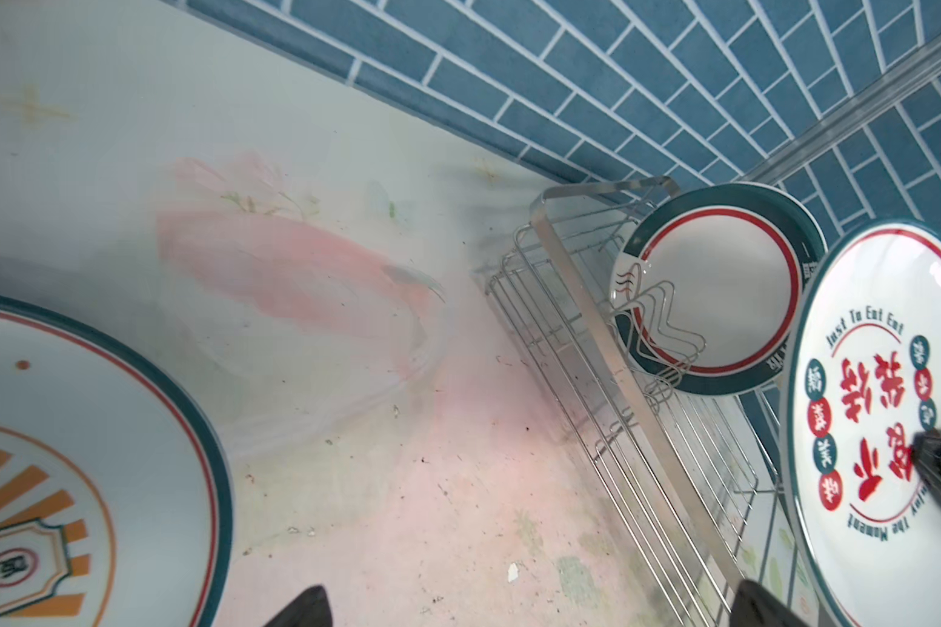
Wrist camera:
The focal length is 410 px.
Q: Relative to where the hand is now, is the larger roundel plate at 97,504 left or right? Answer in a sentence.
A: From the hand's current position, the larger roundel plate at 97,504 is to the left.
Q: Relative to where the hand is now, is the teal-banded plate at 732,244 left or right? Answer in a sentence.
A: From the hand's current position, the teal-banded plate at 732,244 is to the right.
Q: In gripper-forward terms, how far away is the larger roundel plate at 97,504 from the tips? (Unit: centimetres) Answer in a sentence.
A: Ignoring sideways offset, the larger roundel plate at 97,504 is ahead of the fingertips along the approach axis by 5.8 cm.
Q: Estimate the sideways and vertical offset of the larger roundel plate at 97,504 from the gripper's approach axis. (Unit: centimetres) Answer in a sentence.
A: Move the gripper 16.4 cm to the left and 2.6 cm down.
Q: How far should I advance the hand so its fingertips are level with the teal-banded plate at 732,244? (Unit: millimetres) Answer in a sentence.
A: Looking down the gripper's axis, the fingertips are behind the teal-banded plate at 732,244 by 337 mm.
